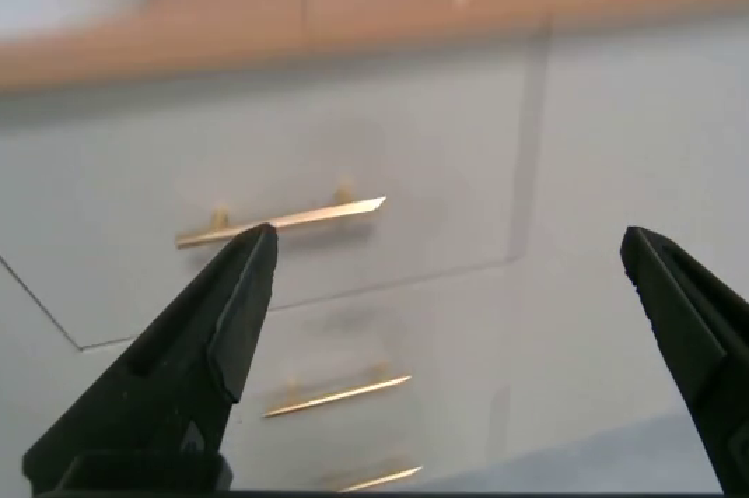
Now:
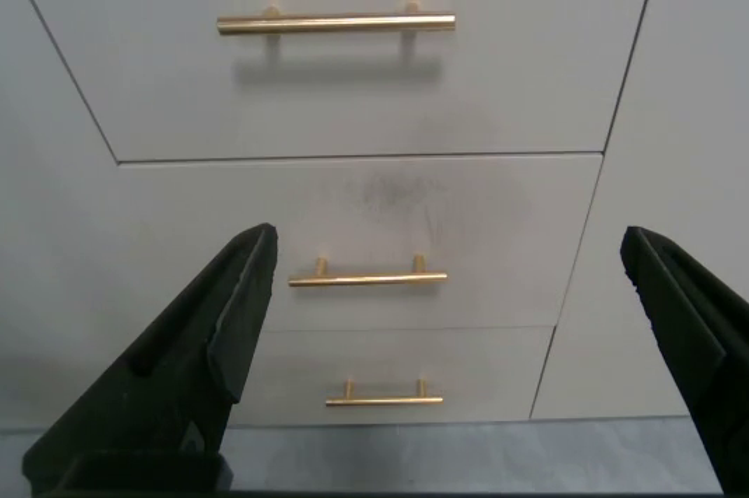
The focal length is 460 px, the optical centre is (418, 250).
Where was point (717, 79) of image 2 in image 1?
[585, 225]
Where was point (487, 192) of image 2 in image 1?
[430, 330]
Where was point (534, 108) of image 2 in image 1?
[456, 269]
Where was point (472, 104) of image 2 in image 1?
[408, 275]
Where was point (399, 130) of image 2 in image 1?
[353, 304]
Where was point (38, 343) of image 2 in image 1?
out of view
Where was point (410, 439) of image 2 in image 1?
out of view
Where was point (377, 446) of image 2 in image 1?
out of view
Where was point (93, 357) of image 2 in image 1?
out of view
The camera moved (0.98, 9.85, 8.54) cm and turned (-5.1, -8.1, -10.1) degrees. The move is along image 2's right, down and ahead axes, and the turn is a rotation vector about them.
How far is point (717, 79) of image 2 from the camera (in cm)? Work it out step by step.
Match in image 1: (585, 225)
Lens distortion: small
Corrected for the turn = (585, 225) rotated by (5.1, 8.1, 10.1) degrees = (670, 219)
Parallax in y = 219 - 79 = 140 px
Pixels from centre = 219 - 250 = -31 px
Depth = (focal length * move down - pixels from centre * move ahead) / parallax = (460 * 9.85 - (-31) * 8.54) / 140 = (4531 - (-264.74)) / 140 = 4795.74 / 140 = 34.3 cm
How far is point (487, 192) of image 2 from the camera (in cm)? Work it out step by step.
Match in image 1: (430, 330)
Lens distortion: small
Corrected for the turn = (430, 330) rotated by (5.1, 8.1, 10.1) degrees = (484, 296)
Parallax in y = 296 - 192 = 104 px
Pixels from centre = 296 - 250 = 46 px
Depth = (focal length * move down - pixels from centre * move ahead) / parallax = (460 * 9.85 - 46 * 8.54) / 104 = (4531 - 392.84) / 104 = 4138.16 / 104 = 39.8 cm
